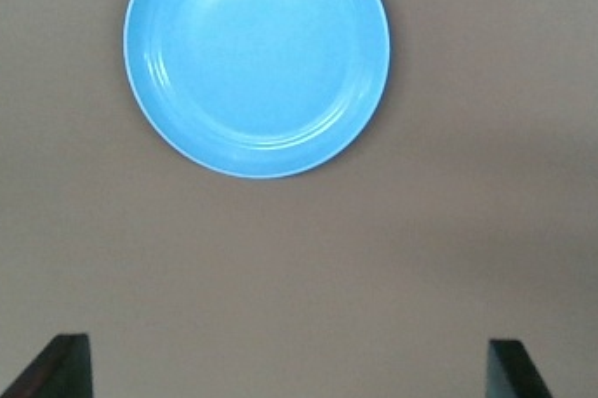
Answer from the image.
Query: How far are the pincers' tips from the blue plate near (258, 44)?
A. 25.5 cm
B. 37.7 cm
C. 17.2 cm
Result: B
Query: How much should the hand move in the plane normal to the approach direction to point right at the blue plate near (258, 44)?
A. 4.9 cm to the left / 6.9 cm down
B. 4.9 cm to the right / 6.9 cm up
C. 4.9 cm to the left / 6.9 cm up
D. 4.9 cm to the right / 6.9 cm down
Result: C
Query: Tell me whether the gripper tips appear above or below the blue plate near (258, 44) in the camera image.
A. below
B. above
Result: A
